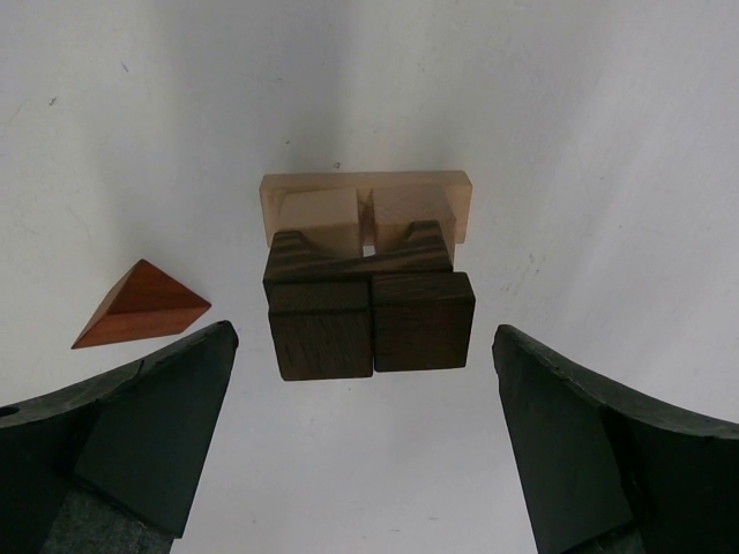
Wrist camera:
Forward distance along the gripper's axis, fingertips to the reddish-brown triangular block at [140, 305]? The reddish-brown triangular block at [140, 305]: 3.8 cm.
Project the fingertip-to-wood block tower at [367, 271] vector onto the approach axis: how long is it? Close to 1.1 cm.
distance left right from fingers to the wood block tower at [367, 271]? Approximately 0.2 cm to the right.
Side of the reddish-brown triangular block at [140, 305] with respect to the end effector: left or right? Left.
